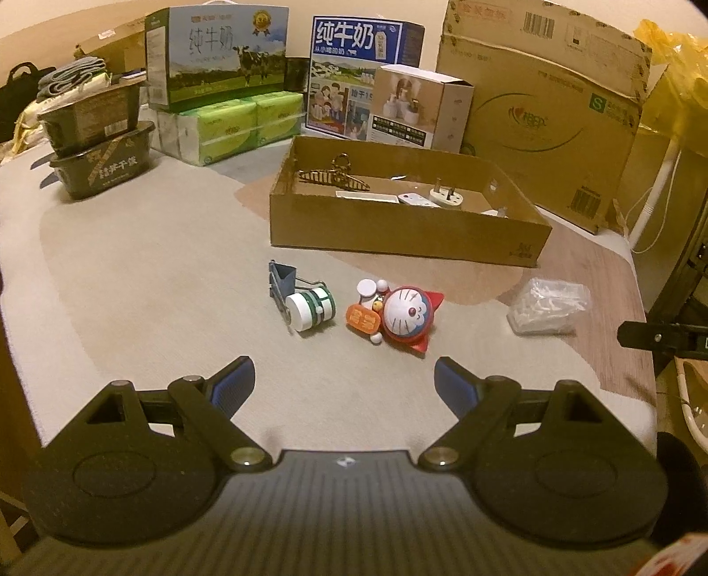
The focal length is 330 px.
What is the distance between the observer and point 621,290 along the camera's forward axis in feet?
1.24

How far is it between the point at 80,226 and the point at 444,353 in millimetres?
497

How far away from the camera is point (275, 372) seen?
0.24m

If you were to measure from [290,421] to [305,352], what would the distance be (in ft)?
0.21

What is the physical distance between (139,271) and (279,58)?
1.761 feet

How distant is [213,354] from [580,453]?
25.3cm

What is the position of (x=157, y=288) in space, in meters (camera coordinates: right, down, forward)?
(-0.188, 0.008, 0.293)

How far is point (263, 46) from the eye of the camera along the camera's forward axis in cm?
52.5

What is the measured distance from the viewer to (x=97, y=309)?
259 mm

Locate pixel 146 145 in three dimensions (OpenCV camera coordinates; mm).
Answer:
(-354, -240, 476)

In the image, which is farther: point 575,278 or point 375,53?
point 375,53

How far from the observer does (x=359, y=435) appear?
0.21 m

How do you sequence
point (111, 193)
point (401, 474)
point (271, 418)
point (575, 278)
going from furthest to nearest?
point (111, 193), point (575, 278), point (271, 418), point (401, 474)

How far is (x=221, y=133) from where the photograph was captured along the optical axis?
1.653 ft

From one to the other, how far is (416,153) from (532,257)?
247 millimetres

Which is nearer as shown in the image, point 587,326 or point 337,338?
point 337,338

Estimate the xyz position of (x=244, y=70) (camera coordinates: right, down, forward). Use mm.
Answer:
(-197, -410, 528)

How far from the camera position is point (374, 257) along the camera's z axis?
0.36m

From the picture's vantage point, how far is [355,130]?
65.4 centimetres

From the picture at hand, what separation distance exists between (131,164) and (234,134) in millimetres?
195

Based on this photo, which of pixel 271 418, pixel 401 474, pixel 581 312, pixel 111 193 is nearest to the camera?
pixel 401 474

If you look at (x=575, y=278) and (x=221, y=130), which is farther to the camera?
(x=221, y=130)

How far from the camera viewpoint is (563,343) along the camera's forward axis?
29.5cm
